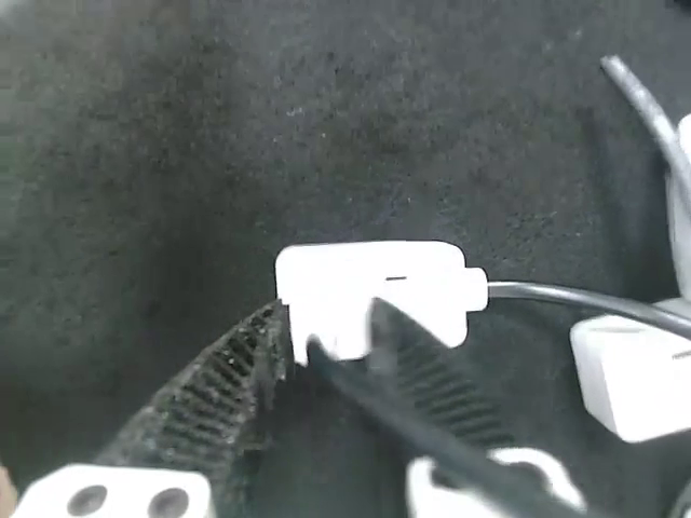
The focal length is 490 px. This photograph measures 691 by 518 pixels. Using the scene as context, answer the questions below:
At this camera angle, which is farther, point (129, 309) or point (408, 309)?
point (129, 309)

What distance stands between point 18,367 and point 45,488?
0.286ft

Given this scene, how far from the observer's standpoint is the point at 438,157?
13.9 centimetres

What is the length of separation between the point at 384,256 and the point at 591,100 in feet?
0.245

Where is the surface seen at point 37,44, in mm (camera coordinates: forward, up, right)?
(137, 58, -85)

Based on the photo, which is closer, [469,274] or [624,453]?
[469,274]

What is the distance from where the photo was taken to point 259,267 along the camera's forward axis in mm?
142

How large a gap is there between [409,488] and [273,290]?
0.254 ft

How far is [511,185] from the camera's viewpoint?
0.140 metres

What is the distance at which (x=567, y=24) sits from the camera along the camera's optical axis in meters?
0.137

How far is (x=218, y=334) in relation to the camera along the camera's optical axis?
0.143 meters

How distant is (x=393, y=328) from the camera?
113 mm

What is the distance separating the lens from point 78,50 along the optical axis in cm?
13.7

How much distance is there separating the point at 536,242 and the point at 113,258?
4.78 inches

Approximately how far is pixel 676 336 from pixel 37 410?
0.176 m

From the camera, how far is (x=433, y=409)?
9.1 centimetres

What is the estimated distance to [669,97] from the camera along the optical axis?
13.8 centimetres

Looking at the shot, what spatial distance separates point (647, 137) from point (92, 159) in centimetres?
15.7

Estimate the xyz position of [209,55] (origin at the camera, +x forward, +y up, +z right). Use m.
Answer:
(0.137, 0.055, -0.036)

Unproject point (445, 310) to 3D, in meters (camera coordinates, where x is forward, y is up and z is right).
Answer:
(0.122, -0.015, 0.026)

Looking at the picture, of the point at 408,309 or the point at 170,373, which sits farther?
the point at 170,373
